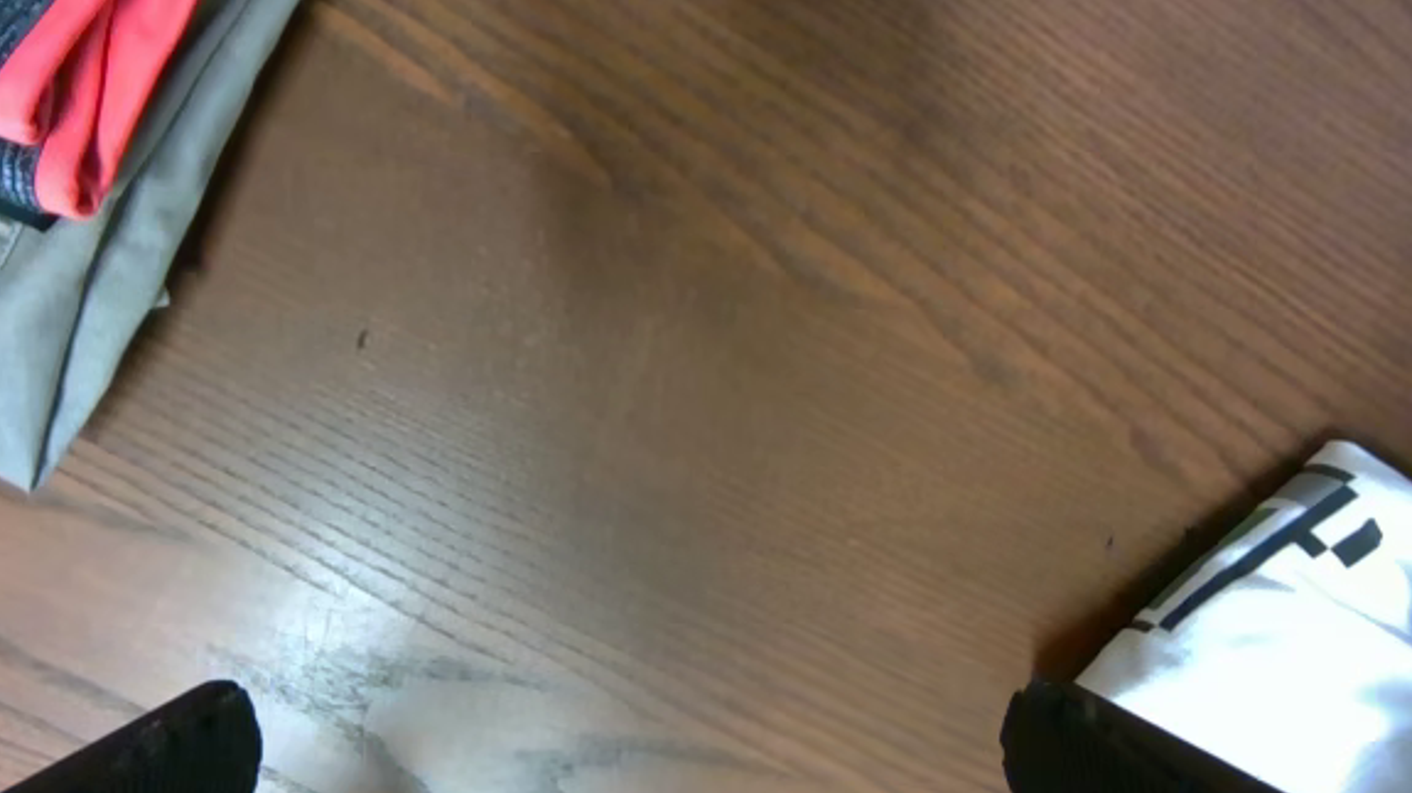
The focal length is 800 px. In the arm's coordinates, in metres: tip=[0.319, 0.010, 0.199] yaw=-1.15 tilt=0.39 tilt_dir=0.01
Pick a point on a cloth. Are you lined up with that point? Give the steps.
Cloth: at (1258, 661)
Going straight down, the gripper lands at: (541, 471)
Error right in the picture ≈ 0.289 m
Error up in the picture ≈ -0.077 m
Picture right, in the arm's axes = (cos(yaw), sin(yaw)) = (cos(-1.15), sin(-1.15)) = (0.408, -0.913)
Picture up, in the arm's axes = (-sin(yaw), cos(yaw)) = (0.913, 0.408)
Move = error right · picture right + error up · picture up = 0.289 · (0.408, -0.913) + (-0.077) · (0.913, 0.408) = (0.048, -0.295) m
New position = tip + move = (0.319, 0.010) + (0.048, -0.295) = (0.367, -0.285) m
Length of the move = √(0.048² + (-0.295)²) = 0.299 m
Lined up (within 0.02 m)? 0.299 ≥ 0.02, so no
